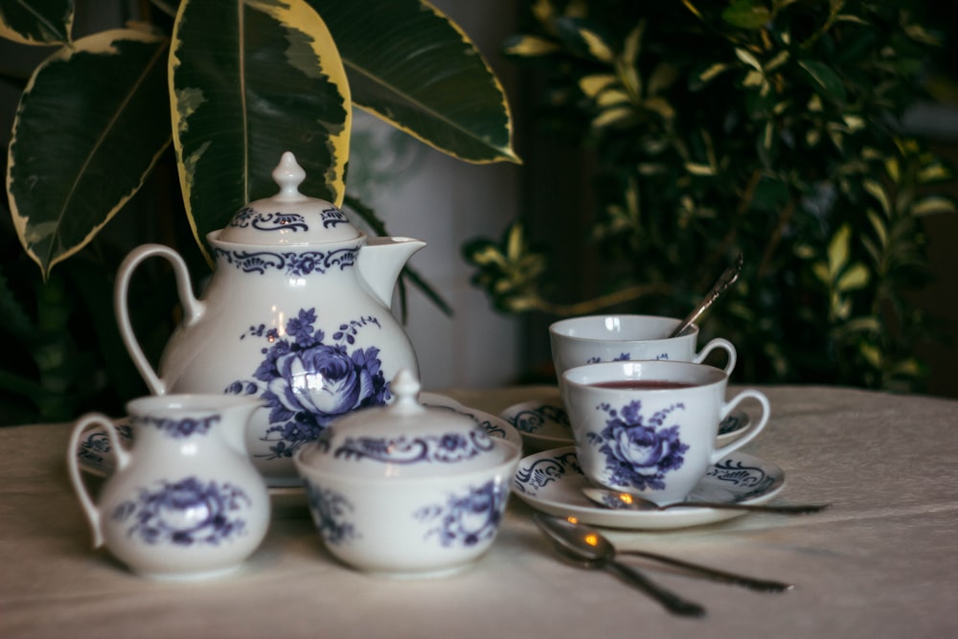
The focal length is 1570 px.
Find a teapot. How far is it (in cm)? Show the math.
Position in the image: (284, 321)
Edges: (166, 393), (367, 238)
Apparent size = sqrt((367 - 166)**2 + (393 - 238)**2) = 254 px
Actual size ~ 14.4 cm
Distance = focal length * actual size / apparent size = 1570 * 14.4 / 254 = 89.0 cm
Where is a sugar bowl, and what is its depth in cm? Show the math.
Position in the image: (406, 487)
Edges: (303, 479), (508, 490)
Apparent size = sqrt((508 - 303)**2 + (490 - 479)**2) = 205 px
Actual size ~ 10.1 cm
Distance = focal length * actual size / apparent size = 1570 * 10.1 / 205 = 77.4 cm
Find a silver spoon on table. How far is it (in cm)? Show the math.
Position in the image: (602, 547)
Edges: (536, 522), (793, 587)
Apparent size = sqrt((793 - 536)**2 + (587 - 522)**2) = 265 px
Actual size ~ 13.6 cm
Distance = focal length * actual size / apparent size = 1570 * 13.6 / 265 = 80.6 cm
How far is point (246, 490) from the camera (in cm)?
77.9
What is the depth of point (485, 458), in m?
0.78
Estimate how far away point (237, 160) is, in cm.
102.9
